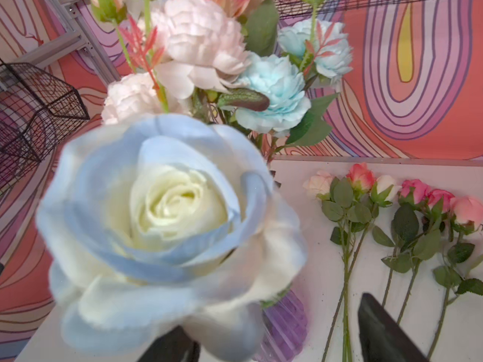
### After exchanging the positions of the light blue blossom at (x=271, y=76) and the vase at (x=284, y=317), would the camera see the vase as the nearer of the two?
yes

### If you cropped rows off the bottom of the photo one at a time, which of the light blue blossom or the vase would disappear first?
the vase

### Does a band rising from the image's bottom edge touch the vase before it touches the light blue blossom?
yes

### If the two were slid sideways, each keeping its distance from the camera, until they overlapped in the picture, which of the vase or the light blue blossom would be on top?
the light blue blossom

